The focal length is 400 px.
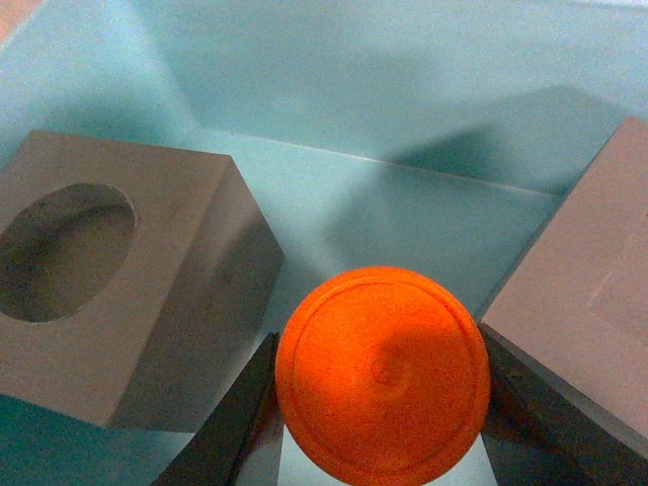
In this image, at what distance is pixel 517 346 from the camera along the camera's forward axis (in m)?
0.106

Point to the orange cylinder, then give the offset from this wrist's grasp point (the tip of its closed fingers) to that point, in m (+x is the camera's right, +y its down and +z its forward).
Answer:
(384,370), offset (0.005, 0.004, -0.015)

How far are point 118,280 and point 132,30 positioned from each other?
0.482 feet

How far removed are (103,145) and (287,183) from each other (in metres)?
0.106

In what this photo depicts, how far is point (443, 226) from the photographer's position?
21.7 cm

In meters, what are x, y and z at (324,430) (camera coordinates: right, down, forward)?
(0.000, 0.037, 0.082)

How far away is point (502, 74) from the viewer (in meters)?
0.170

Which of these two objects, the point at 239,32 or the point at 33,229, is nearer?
the point at 33,229

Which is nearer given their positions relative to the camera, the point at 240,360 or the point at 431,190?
the point at 240,360

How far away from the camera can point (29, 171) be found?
156 millimetres

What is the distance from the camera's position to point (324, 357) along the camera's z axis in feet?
0.283

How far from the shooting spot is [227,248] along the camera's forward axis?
15.3 centimetres

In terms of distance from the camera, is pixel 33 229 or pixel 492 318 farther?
pixel 33 229

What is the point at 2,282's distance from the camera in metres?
0.134

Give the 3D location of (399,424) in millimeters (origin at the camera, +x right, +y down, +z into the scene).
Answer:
(15, 36, 82)

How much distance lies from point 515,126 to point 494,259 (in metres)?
0.066

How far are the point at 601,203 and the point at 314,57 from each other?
0.140 metres

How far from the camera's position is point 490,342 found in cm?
9.0
